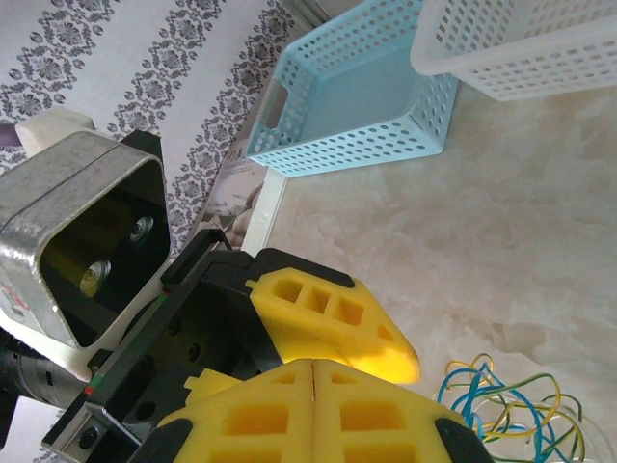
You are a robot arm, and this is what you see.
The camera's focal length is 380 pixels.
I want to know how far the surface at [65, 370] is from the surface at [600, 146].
approx. 384 millimetres
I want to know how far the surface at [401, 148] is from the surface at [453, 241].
approx. 121 millimetres
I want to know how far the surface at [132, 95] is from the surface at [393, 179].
approx. 453 millimetres
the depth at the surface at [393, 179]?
approx. 446 millimetres
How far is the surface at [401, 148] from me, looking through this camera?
approx. 416 millimetres
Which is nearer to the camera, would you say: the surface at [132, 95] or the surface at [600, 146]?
the surface at [600, 146]
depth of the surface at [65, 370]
approx. 145 millimetres
